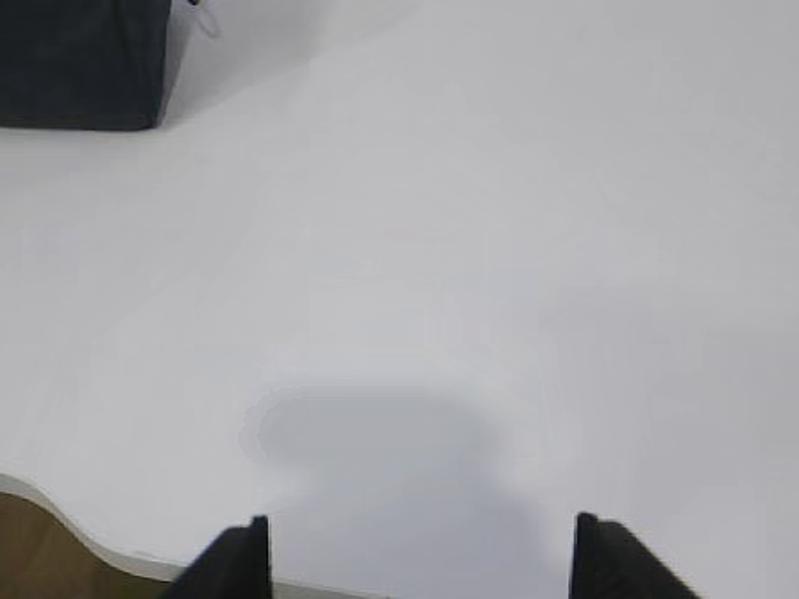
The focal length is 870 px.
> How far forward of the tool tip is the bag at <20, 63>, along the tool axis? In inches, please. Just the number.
14.5
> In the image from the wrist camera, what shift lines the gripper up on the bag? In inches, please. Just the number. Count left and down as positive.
7.4, -1.7
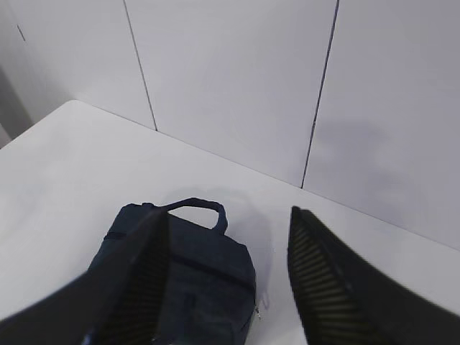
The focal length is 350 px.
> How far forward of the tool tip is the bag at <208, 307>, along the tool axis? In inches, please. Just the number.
9.6
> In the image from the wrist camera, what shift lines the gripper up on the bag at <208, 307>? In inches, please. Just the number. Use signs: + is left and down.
0.9, 11.7
